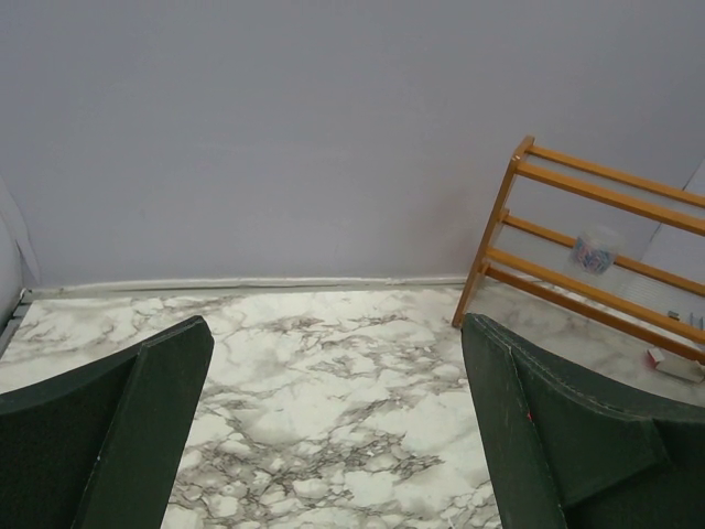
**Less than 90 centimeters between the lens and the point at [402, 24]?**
yes

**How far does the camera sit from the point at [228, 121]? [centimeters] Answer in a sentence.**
The distance from the camera to the point at [228, 121] is 59 centimeters.

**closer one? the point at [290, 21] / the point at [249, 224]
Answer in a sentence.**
Between the point at [290, 21] and the point at [249, 224], the one that comes first in depth is the point at [290, 21].

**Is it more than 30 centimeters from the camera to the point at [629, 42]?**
yes

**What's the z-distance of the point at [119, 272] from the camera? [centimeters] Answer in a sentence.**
The distance from the camera to the point at [119, 272] is 70 centimeters.

